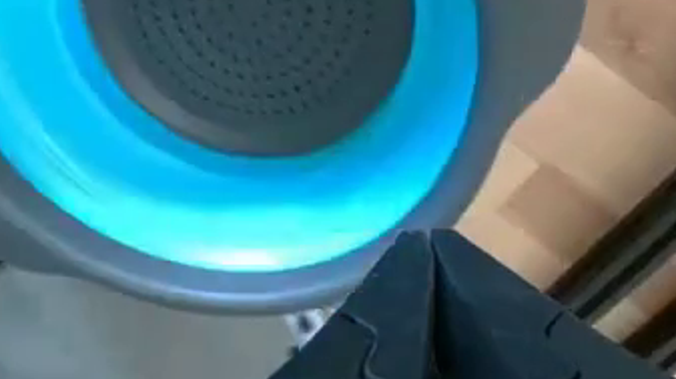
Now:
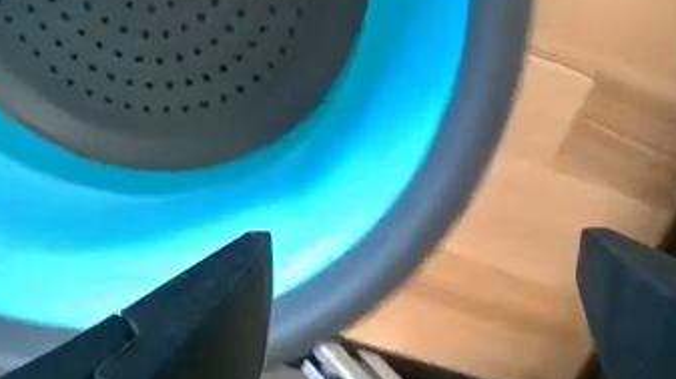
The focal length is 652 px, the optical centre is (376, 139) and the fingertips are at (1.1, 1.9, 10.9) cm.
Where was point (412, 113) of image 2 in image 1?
[418, 166]
